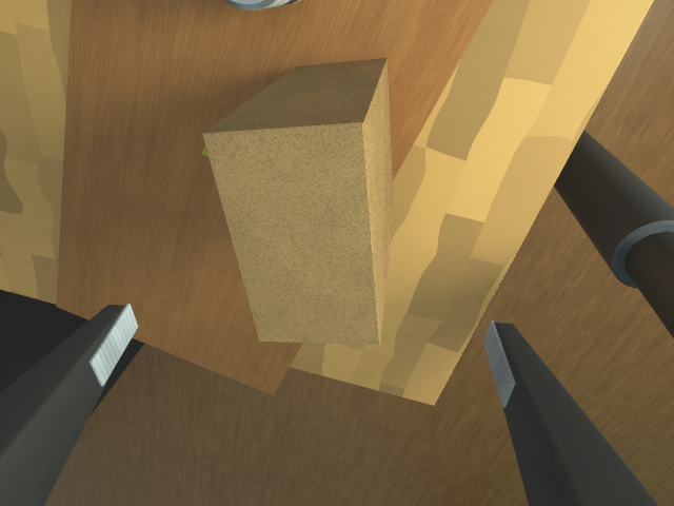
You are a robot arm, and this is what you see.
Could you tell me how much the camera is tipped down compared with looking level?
~56 deg
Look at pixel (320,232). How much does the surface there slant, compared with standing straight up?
~90 deg
